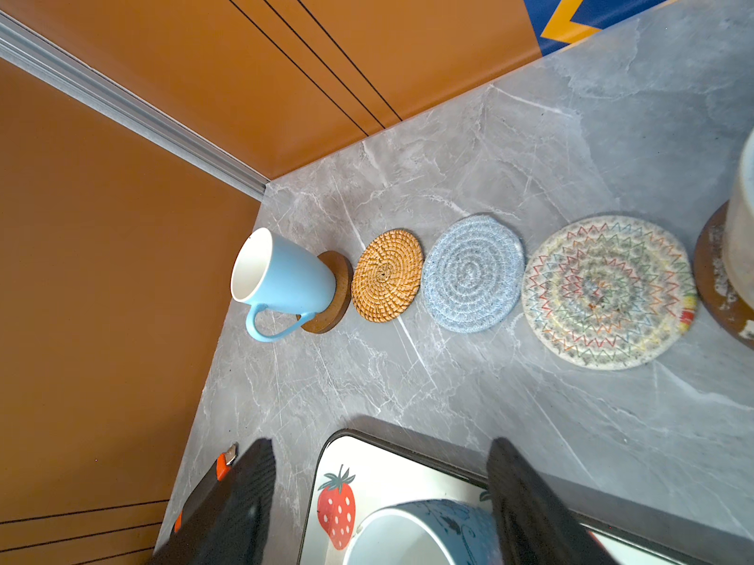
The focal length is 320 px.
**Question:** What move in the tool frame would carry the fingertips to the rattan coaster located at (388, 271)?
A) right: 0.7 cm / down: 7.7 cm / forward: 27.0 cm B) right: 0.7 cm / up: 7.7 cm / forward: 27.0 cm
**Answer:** A) right: 0.7 cm / down: 7.7 cm / forward: 27.0 cm

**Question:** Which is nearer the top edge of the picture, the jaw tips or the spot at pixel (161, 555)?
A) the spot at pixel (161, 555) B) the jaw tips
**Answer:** B) the jaw tips

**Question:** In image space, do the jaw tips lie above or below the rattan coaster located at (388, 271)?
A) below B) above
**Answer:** A) below

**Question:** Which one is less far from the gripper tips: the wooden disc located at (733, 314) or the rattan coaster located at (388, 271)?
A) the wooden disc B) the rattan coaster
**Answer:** A) the wooden disc

